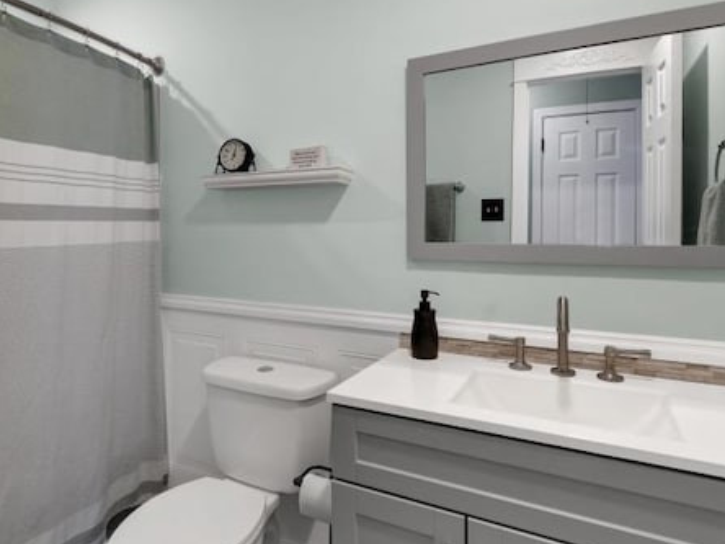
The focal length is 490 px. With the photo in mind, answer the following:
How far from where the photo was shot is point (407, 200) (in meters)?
1.61

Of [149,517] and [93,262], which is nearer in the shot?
[149,517]

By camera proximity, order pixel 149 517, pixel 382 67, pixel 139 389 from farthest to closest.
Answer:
pixel 139 389, pixel 382 67, pixel 149 517

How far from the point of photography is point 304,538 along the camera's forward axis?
1.78m

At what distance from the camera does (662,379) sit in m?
1.35

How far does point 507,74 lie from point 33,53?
1.54 m

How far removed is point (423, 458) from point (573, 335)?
0.61 meters

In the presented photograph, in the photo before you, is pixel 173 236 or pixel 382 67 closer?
pixel 382 67

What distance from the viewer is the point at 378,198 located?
1656mm

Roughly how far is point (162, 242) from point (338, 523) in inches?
57.2

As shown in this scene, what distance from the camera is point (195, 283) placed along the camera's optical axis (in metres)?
2.05

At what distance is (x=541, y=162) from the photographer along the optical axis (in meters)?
1.45

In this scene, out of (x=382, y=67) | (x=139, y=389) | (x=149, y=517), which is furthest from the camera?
(x=139, y=389)

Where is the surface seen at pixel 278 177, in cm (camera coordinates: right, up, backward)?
(-30, 33, -169)

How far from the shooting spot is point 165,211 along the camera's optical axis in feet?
6.94

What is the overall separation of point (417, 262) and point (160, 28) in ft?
5.03

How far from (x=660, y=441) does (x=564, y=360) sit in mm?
429

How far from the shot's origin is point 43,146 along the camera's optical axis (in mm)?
1604

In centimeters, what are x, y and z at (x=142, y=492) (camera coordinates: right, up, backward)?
(-95, -95, -203)

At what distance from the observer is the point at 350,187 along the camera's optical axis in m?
1.70

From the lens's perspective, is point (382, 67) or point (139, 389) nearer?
point (382, 67)

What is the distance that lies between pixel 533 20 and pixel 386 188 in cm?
63

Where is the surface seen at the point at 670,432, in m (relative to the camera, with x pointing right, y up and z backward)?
(0.68, -0.35, -1.14)
